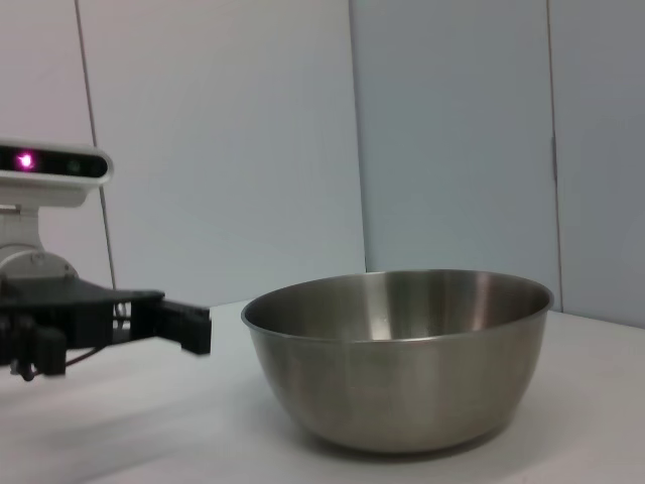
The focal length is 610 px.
Measured from the camera, the spot at pixel (68, 55) is 76 cm away.
The segment joining the spot at pixel (88, 28) and the spot at pixel (433, 209) has a length of 51 cm.
The spot at pixel (589, 379) and the spot at pixel (68, 55) are 69 cm apart.
The spot at pixel (570, 307) sits 70 cm from the camera.
The distance from the spot at pixel (570, 307) to the spot at pixel (573, 396) is 25 cm.
When the spot at pixel (433, 209) and the spot at pixel (595, 432) are compared by camera distance, the farther is the spot at pixel (433, 209).
The spot at pixel (573, 396) is at a depth of 47 cm.
